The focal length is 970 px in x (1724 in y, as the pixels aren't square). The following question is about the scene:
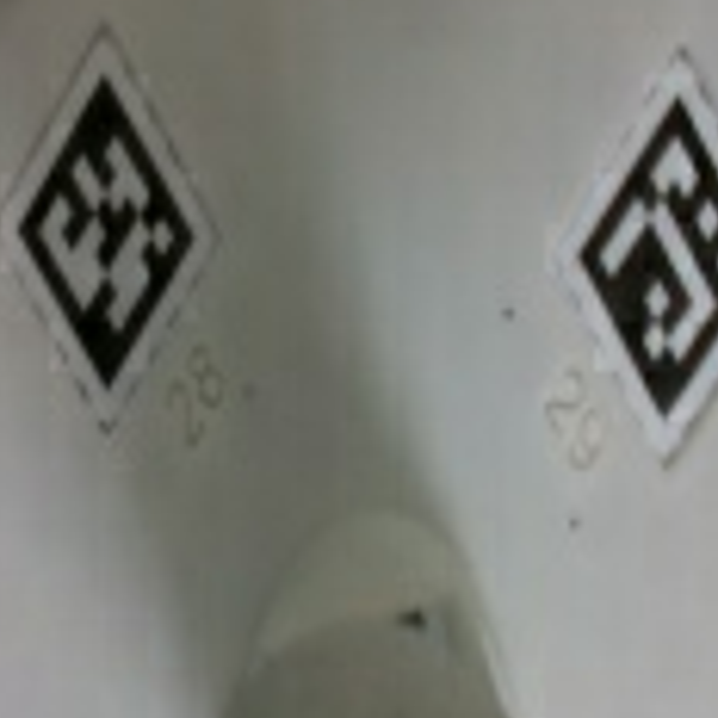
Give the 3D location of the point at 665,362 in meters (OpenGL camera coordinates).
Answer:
(0.048, 0.000, -0.153)

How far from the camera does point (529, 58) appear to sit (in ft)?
0.50

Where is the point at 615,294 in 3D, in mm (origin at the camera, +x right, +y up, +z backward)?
(40, 6, -153)

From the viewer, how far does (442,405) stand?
0.506 feet

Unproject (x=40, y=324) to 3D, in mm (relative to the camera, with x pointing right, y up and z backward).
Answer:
(-51, 3, -156)

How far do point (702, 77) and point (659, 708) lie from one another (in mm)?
56

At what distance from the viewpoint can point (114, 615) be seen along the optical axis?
157 millimetres

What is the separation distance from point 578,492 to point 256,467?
2.01 inches

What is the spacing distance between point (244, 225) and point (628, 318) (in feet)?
0.20

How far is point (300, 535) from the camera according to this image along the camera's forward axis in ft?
0.51

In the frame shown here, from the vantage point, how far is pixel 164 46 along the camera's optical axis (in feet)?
0.51

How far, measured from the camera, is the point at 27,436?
15.7 cm

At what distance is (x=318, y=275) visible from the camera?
0.15 metres

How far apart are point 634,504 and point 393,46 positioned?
0.06m

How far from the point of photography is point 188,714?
15.7 cm

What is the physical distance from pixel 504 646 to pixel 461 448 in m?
0.02

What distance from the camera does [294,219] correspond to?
0.15 metres

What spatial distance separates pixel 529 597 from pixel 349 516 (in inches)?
1.16
